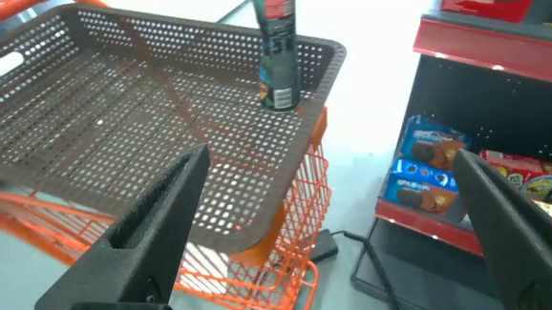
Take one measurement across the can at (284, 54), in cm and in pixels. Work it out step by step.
True size ~ 5.2 cm
Opposite edges: (261, 56), (298, 53)
Size in the image = sqrt((298 - 261)**2 + (56 - 53)**2) = 37 px
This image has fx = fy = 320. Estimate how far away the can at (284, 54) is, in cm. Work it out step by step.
Depth = focal length * true size / size in the image = 320 * 5.2 / 37 = 45.0 cm
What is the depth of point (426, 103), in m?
0.758
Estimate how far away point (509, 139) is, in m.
0.714
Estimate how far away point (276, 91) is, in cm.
47.1
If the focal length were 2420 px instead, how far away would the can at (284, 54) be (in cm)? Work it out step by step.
Depth = focal length * true size / size in the image = 2420 * 5.2 / 37 = 340.1 cm
